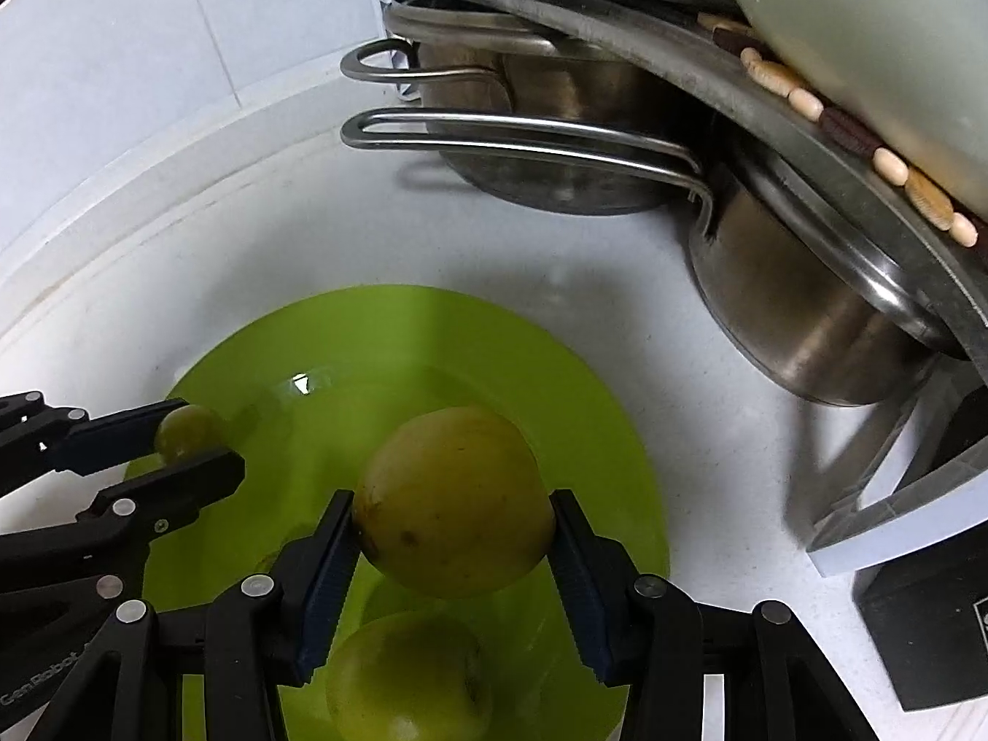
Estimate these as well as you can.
grip width for the large yellow-green fruit at (452, 510): 4.3 cm
depth of the green plate: 18.8 cm
